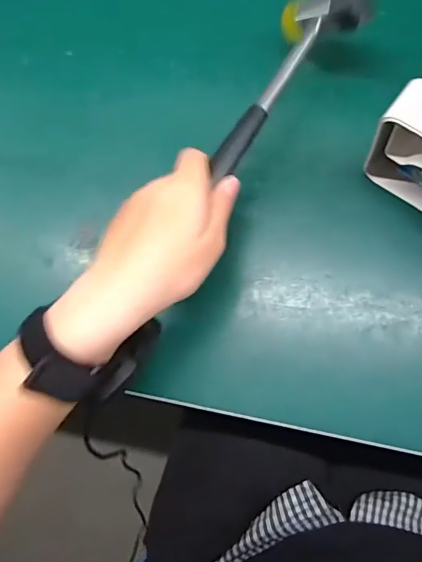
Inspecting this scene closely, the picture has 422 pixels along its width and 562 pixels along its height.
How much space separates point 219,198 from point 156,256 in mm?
66

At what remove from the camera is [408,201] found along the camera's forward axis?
0.357m

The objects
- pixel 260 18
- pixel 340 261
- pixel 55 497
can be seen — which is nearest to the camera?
pixel 340 261

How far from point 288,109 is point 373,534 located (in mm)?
373

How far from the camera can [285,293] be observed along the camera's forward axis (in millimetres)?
366

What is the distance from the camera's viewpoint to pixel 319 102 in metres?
0.398

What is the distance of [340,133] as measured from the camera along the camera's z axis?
1.277 ft

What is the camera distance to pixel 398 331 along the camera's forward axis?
346mm

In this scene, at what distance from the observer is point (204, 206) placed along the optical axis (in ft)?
0.969

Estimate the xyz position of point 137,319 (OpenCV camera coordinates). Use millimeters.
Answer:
(-40, 19, 276)

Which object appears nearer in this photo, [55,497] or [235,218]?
[235,218]

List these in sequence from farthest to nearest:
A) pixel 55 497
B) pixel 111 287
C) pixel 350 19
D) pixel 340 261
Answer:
pixel 55 497, pixel 340 261, pixel 350 19, pixel 111 287

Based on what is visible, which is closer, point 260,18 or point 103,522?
point 260,18

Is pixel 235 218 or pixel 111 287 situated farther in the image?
pixel 235 218

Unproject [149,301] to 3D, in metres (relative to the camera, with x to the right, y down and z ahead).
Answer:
(-0.034, 0.009, 0.277)

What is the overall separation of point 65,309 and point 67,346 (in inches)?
0.90

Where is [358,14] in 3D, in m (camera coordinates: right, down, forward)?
(0.112, -0.203, 0.311)

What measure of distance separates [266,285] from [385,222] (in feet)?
0.374

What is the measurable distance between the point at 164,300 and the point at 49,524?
30.92 inches

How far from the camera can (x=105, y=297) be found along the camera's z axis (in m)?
0.276

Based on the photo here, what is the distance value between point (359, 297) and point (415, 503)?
0.207 meters

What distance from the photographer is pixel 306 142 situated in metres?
0.403

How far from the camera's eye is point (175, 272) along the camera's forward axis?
0.921 ft
